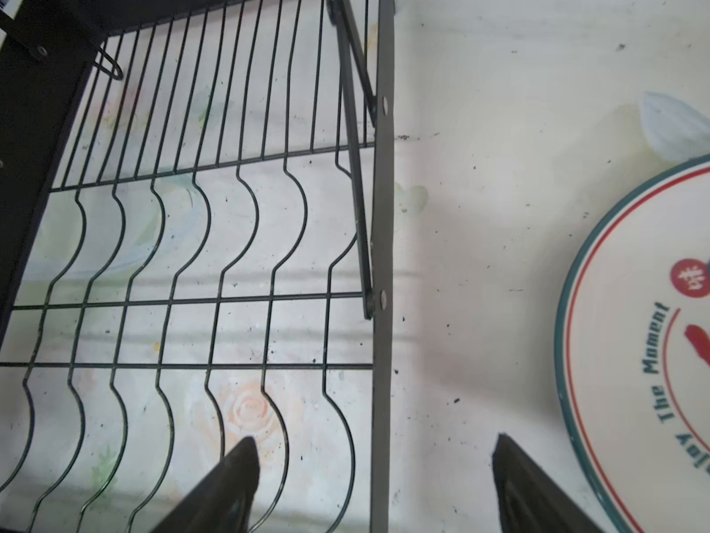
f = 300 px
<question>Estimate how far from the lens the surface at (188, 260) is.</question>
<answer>0.226 metres.</answer>
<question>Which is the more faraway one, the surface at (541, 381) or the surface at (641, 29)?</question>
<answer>The surface at (641, 29).</answer>
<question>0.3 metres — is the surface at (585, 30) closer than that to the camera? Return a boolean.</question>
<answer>True</answer>
